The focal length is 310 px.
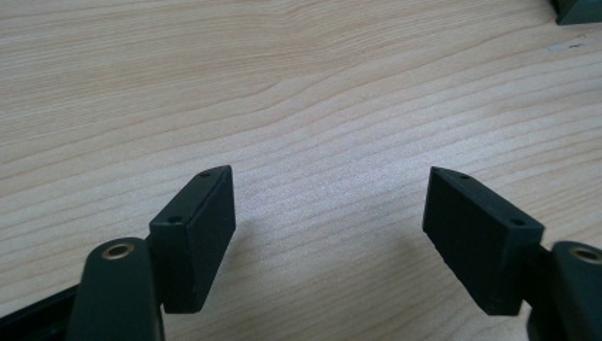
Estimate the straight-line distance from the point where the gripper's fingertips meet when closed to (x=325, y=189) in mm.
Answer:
9

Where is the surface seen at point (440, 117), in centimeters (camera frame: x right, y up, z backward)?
(6.3, 2.4, -13.8)

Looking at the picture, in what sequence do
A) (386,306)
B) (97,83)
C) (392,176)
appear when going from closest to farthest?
(386,306)
(392,176)
(97,83)

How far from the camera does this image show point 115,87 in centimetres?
14.3

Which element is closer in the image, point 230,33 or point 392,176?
point 392,176

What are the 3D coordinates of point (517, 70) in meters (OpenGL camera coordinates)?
(0.108, 0.049, -0.151)

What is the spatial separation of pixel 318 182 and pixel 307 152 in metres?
0.014

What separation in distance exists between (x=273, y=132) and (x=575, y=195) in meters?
0.124

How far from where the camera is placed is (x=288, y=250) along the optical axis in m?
0.110

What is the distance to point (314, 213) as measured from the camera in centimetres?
11.7

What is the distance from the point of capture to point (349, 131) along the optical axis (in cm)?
13.4

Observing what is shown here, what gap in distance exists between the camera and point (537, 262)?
65 millimetres

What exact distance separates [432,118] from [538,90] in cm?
5.7

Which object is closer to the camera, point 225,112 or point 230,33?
point 225,112

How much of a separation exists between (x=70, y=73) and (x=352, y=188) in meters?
0.145

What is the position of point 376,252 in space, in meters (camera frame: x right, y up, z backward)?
(0.028, -0.030, -0.110)

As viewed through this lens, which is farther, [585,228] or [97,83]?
[97,83]

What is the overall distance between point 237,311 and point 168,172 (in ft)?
0.199

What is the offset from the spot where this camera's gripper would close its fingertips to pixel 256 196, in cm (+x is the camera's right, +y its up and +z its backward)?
(-2.8, -0.4, -0.7)

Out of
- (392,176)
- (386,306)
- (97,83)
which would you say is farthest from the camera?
(97,83)

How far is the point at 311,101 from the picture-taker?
0.462ft

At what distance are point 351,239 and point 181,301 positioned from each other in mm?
63

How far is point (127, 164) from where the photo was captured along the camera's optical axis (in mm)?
125

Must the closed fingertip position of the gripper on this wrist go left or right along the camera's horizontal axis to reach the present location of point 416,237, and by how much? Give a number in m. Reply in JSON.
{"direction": "right", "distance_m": 0.032}

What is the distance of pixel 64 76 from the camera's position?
14.6cm

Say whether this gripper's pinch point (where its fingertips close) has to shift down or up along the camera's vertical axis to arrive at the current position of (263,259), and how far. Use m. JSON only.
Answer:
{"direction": "down", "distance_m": 0.025}

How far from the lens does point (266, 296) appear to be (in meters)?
0.104
